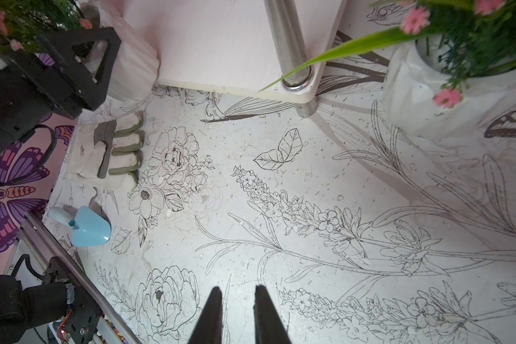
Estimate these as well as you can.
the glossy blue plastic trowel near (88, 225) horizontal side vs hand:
left
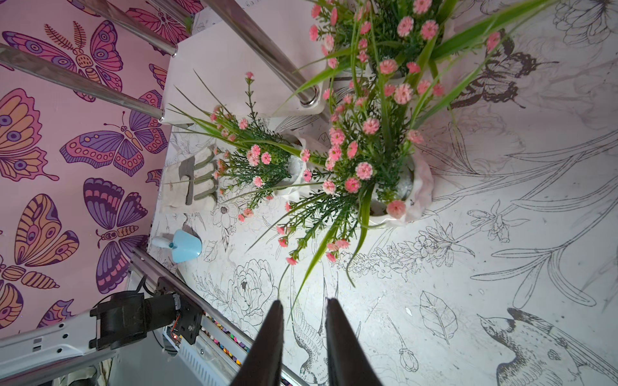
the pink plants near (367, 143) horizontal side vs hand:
right
